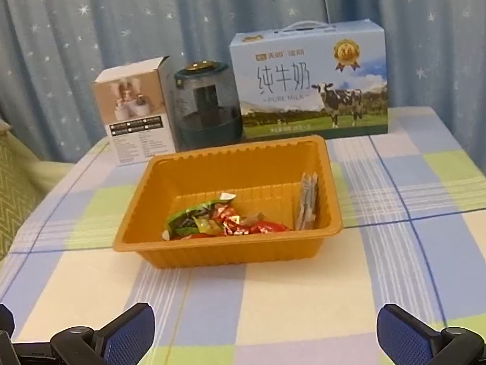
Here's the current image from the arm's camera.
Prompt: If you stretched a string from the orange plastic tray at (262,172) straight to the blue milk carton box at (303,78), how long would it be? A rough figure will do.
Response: Best guess: 8 inches.

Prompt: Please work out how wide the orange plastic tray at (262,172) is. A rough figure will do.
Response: About 11 inches.

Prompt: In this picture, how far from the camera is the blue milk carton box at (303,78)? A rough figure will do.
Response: About 26 inches from the camera.

